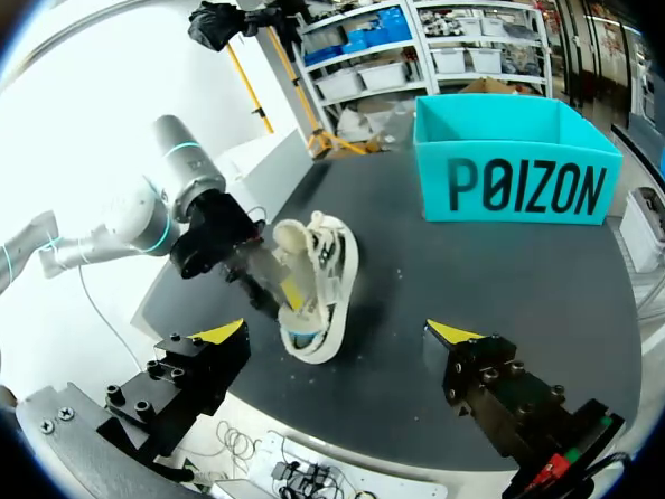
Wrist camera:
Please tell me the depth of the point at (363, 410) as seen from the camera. 9 inches
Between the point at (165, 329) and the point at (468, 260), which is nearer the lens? the point at (468, 260)
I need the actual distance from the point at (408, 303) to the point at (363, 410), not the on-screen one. 6 inches
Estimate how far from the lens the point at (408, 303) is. 13 inches
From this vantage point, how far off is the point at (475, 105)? 16 inches
